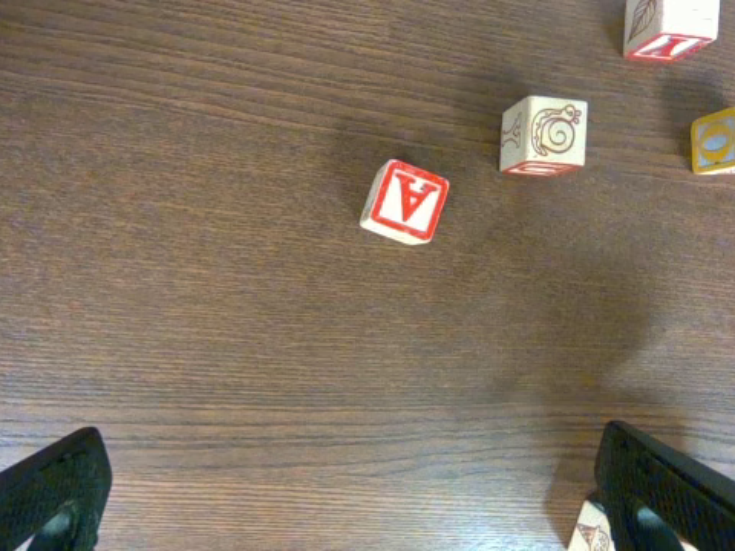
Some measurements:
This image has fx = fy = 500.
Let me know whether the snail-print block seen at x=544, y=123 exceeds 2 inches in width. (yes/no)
no

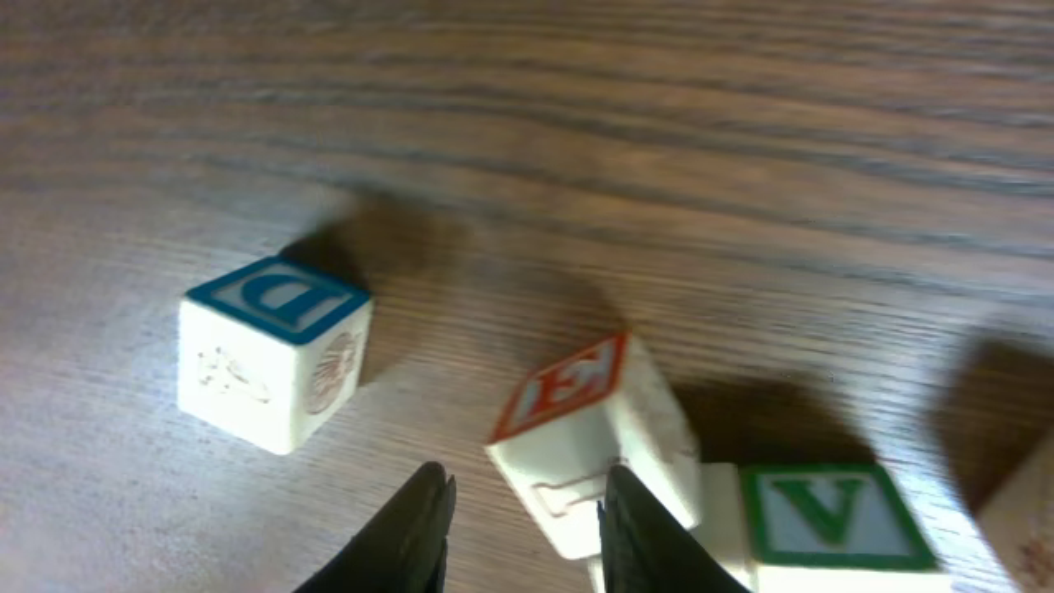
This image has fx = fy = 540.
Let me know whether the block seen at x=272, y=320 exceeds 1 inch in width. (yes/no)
yes

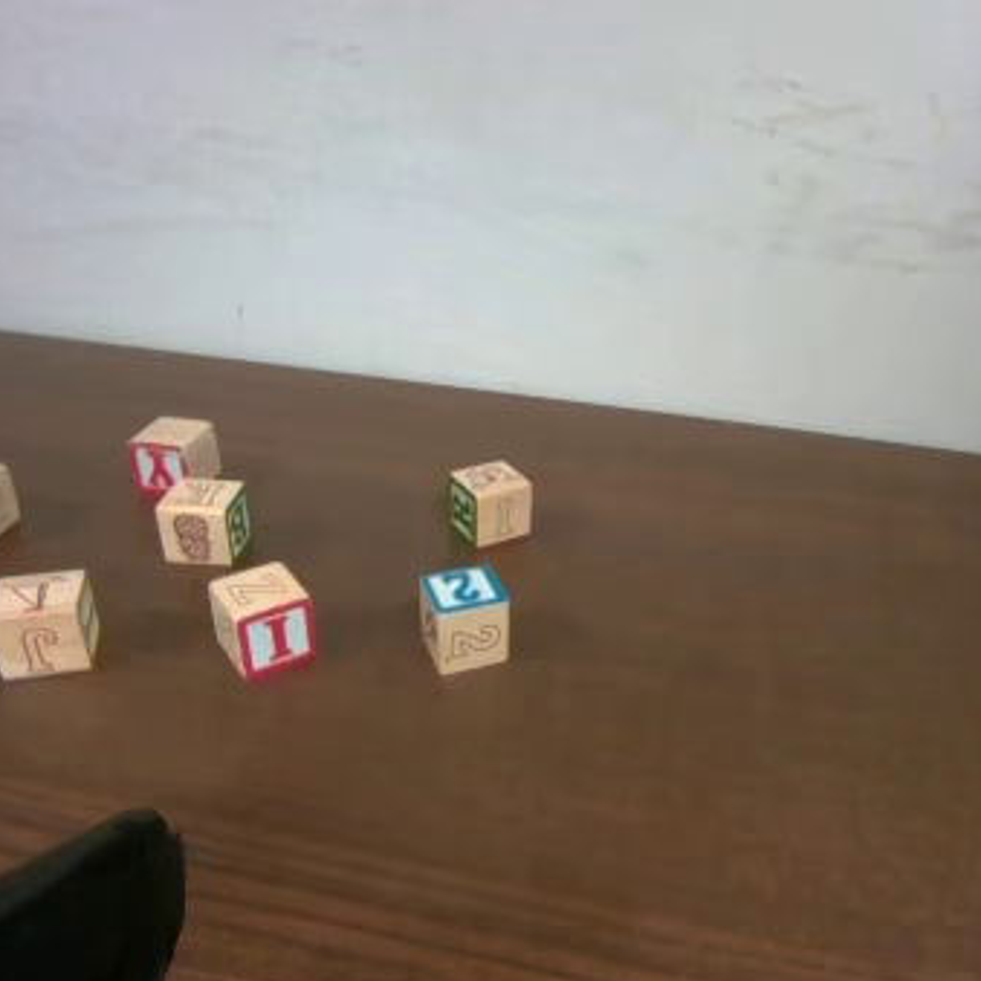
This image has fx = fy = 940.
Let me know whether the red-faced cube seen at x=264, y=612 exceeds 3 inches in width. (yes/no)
no

